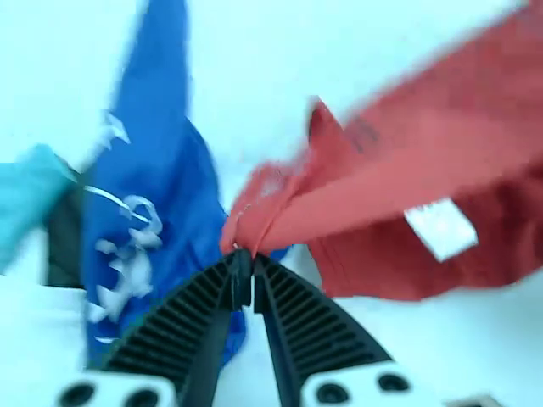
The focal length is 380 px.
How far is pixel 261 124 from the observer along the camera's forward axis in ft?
0.955

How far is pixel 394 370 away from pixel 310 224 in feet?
0.270

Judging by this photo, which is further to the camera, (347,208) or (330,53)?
(330,53)

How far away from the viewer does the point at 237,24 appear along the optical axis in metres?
0.294

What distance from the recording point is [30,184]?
29.2 cm

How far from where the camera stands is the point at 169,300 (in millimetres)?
100

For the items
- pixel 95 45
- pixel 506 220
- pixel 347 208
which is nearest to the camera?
pixel 347 208

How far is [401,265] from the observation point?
10.16 inches

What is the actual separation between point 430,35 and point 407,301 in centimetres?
18.4

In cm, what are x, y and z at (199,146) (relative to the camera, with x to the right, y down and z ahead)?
(-5.5, -4.4, 29.6)

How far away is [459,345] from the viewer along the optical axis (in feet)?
0.866

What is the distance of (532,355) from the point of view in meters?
0.254

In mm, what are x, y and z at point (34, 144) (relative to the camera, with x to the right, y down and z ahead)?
(-208, -52, 338)

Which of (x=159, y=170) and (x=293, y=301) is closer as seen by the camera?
(x=293, y=301)

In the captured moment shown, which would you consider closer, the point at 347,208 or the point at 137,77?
the point at 347,208

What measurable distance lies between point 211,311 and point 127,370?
2.5cm

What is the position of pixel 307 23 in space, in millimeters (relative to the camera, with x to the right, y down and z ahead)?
(26, -132, 282)

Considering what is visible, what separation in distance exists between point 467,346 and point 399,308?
1.96 inches

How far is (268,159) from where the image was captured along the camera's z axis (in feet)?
0.954

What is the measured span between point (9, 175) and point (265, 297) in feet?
0.914

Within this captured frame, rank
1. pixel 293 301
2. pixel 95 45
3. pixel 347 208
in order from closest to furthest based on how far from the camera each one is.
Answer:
pixel 293 301 → pixel 347 208 → pixel 95 45

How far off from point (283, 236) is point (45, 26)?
0.319 metres

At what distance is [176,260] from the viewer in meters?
0.285
